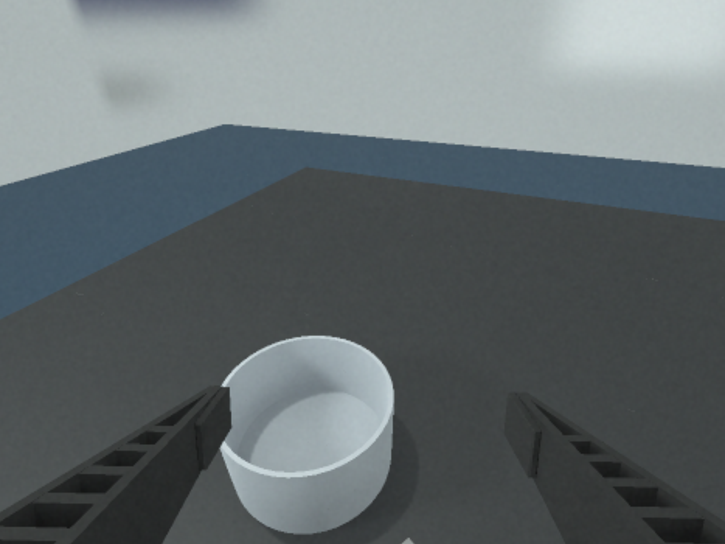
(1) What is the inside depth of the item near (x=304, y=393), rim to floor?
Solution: 6.4 cm
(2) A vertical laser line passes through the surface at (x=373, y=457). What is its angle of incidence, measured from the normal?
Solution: 89 deg
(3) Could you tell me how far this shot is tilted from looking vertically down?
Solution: 59 deg
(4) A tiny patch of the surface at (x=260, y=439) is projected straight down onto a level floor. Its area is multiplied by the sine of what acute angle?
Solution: 90 deg
